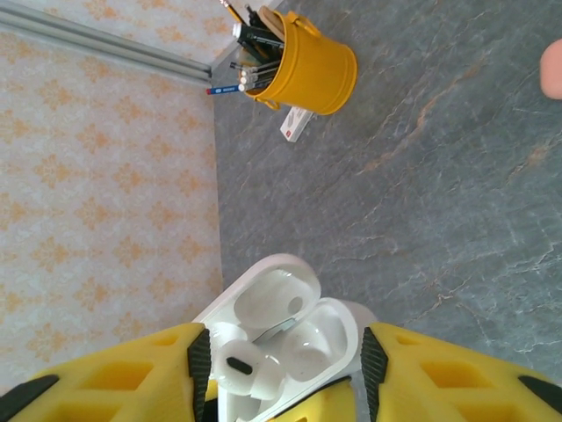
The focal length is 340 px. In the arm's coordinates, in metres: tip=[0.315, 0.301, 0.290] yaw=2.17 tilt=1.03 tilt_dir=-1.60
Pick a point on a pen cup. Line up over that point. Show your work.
Pen cup: pixel (314, 79)
Where the gripper would land: (335, 326)
Error right in the picture: about -0.209 m
Error up in the picture: about 0.207 m
Picture right, in the arm's axes = (cos(yaw), sin(yaw)) = (cos(2.17), sin(2.17)) = (-0.564, 0.826)
Picture up, in the arm's axes = (-sin(yaw), cos(yaw)) = (-0.826, -0.564)
Move = error right * picture right + error up * picture up = -0.209 * (-0.564, 0.826) + 0.207 * (-0.826, -0.564) = (-0.053, -0.289) m
Goal = tip + move = (0.315, 0.301) + (-0.053, -0.289) = (0.262, 0.012) m
Distance to move = sqrt((-0.053)^2 + (-0.289)^2) = 0.294 m
Lined up before the move (within 0.02 m)? 0.294 >= 0.02, so no
